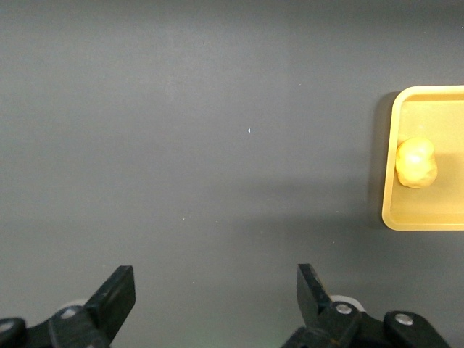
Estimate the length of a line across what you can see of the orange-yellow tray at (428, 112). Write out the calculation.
True size ≈ 26.8 cm
Opposite edges: (423, 86), (423, 230)
Size in pixels = 230 - 86 = 144 px
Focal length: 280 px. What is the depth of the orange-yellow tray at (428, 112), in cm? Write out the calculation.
Distance = focal length · true size / size in pixels = 280 · 26.8 / 144 = 52.1 cm
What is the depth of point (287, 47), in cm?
49.7
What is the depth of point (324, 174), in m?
0.545
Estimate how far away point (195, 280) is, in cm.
60.7
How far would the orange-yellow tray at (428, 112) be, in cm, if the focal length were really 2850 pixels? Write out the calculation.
Distance = focal length · true size / size in pixels = 2850 · 26.8 / 144 = 530.4 cm
